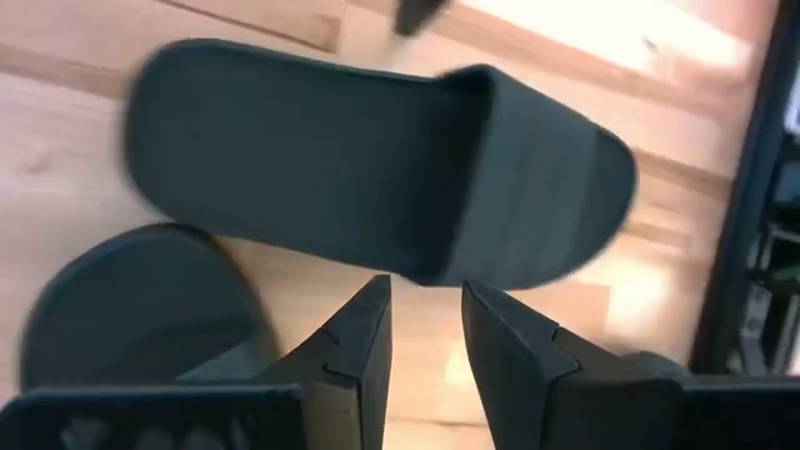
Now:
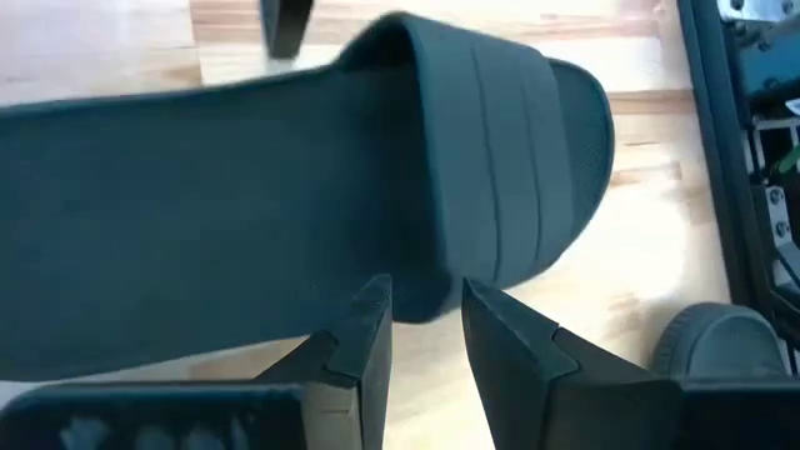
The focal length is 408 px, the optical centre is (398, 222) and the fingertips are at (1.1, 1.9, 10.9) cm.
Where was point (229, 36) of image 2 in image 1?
[370, 5]
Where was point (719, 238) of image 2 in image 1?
[699, 312]
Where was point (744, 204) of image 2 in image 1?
[732, 292]
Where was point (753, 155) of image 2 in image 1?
[758, 256]
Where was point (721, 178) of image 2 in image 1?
[725, 263]
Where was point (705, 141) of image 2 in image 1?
[724, 228]
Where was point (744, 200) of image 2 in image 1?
[733, 289]
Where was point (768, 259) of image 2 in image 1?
[731, 344]
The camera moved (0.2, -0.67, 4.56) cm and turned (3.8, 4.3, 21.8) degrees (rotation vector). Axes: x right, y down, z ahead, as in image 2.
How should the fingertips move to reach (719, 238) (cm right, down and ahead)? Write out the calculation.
Same point in image 1: (699, 312)
Lens distortion: small
With the camera's turn undone = (699, 312) rotated by (-3.8, -4.3, -21.8) degrees = (673, 226)
Disparity in x = 673 - 719 = -46 px
Pixels from centre = 673 - 398 = 275 px
Depth = (focal length * move right - pixels from centre * move ahead) / disparity = (408 * 0.2 - 275 * 4.56) / (-46) = (81.6 - 1254) / (-46) = -1172.4 / (-46) = 25.5 cm
Right of the camera ~ 20.4 cm
Down from the camera ~ 1.0 cm
Offset = (right, down, depth) - fingertips = (20.4, 1.0, 25.5) - (1.1, 1.9, 10.9) = (19.3, -0.9, 14.6) cm
Would closing now pinch that exact spot? no
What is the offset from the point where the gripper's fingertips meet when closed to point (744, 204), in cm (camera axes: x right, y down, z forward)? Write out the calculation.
Same point in image 1: (732, 292)
Lens distortion: small
With the camera's turn undone = (732, 292) rotated by (-3.8, -4.3, -21.8) degrees = (692, 197)
Disparity in x = 692 - 744 = -52 px
Pixels from centre = 692 - 398 = 294 px
Depth = (focal length * move right - pixels from centre * move ahead) / disparity = (408 * 0.2 - 294 * 4.56) / (-52) = (81.6 - 1340.64) / (-52) = -1259.04 / (-52) = 24.2 cm
Right of the camera ~ 20.9 cm
Down from the camera ~ -1.1 cm
Offset = (right, down, depth) - fingertips = (20.9, -1.1, 24.2) - (1.1, 1.9, 10.9) = (19.8, -3.0, 13.3) cm
Would closing now pinch that exact spot? no
